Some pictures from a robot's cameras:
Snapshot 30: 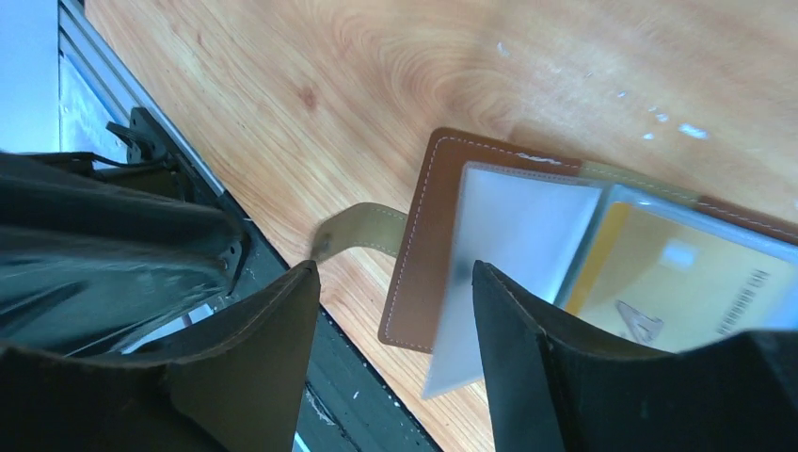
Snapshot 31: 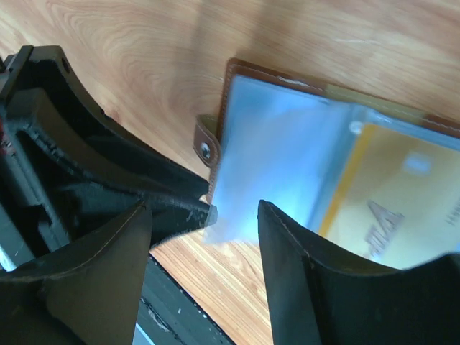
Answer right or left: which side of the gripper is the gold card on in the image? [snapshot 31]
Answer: right
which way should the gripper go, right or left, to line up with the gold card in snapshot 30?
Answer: right
